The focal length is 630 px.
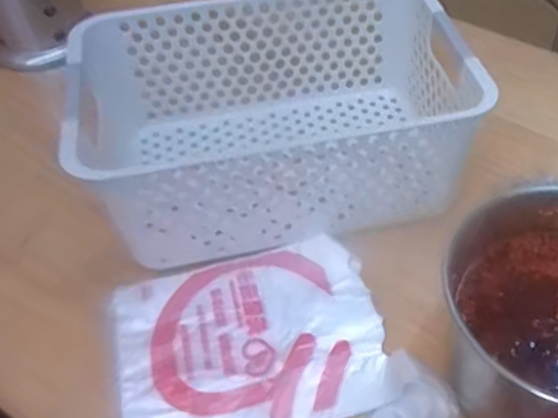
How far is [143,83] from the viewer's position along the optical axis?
0.59 metres

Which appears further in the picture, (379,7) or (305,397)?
(379,7)

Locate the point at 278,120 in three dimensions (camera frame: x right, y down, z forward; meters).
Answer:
(0.001, -0.085, 0.614)

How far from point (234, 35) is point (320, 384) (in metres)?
0.32

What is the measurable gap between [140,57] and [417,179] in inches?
10.68

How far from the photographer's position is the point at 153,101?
1.987 feet

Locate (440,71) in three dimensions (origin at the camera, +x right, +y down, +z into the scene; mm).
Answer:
(141, -120, 535)

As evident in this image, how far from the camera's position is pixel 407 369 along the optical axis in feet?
1.36

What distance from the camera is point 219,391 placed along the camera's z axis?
1.406ft

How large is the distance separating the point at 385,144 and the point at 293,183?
5.59 inches

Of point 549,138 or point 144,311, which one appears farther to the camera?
point 549,138

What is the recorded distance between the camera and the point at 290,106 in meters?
0.62

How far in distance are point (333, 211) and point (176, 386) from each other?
0.18 m

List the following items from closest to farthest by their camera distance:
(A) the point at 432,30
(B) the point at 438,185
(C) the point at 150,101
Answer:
(B) the point at 438,185
(A) the point at 432,30
(C) the point at 150,101

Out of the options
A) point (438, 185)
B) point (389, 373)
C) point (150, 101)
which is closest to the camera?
point (389, 373)

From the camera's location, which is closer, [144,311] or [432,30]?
[144,311]

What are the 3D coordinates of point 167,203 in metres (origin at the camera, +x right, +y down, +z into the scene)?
(-0.079, -0.004, 0.476)

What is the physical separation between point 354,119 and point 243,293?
8.73 inches

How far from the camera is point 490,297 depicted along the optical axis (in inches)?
15.40

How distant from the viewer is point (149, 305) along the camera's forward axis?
0.48 metres

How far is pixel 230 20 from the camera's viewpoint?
22.24 inches

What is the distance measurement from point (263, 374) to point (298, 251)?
104mm

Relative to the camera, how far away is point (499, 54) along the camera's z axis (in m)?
0.67
